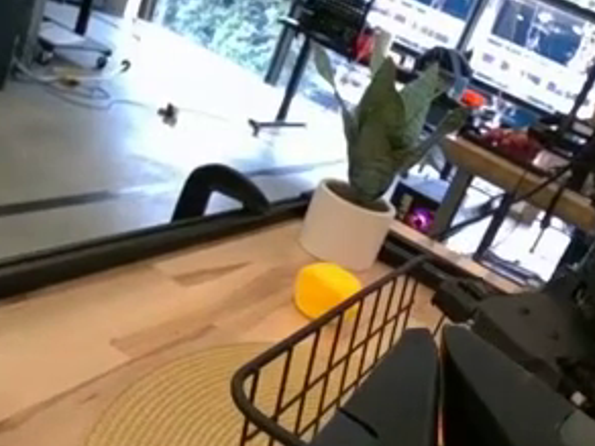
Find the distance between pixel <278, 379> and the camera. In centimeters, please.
49.6
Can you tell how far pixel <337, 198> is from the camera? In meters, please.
0.726
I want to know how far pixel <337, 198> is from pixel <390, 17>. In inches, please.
147.8
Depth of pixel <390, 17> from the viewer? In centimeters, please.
420.9
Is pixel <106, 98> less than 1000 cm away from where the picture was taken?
yes
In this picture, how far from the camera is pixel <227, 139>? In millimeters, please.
4209
